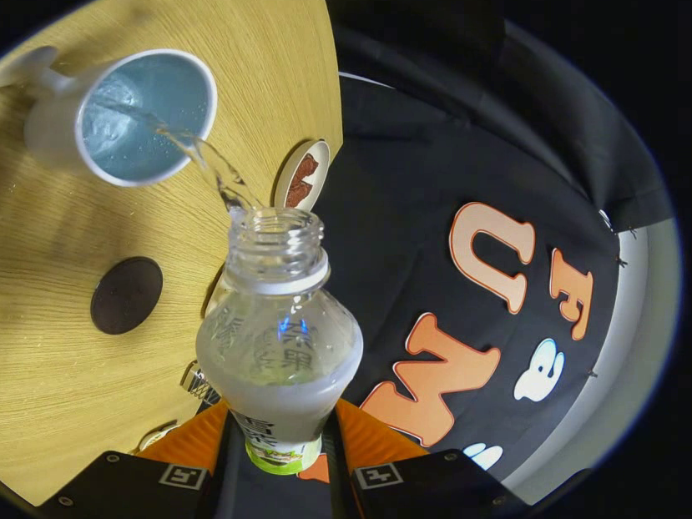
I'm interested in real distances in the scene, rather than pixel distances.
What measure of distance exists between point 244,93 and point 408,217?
1.792 ft

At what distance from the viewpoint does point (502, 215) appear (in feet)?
2.486

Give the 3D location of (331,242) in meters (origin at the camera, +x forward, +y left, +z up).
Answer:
(0.696, 0.035, 0.050)

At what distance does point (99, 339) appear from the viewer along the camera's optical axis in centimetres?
21.7

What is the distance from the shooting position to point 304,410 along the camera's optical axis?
79mm

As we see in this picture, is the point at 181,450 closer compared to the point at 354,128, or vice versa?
the point at 181,450

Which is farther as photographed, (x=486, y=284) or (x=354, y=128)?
(x=354, y=128)

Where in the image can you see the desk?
(10,308)

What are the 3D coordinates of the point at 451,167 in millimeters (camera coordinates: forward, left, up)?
(791, -350, 339)

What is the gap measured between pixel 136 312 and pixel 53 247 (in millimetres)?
176

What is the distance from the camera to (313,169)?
1.833 ft

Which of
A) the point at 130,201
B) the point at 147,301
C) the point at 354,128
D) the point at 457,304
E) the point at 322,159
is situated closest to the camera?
the point at 130,201

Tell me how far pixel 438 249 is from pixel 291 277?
0.688 metres

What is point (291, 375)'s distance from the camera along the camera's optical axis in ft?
0.242

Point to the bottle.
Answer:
[277, 341]

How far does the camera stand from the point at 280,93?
14.23 inches

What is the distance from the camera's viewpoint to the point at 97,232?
0.179 meters

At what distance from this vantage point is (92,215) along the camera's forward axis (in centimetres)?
16.7

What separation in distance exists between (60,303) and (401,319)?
64.9 centimetres
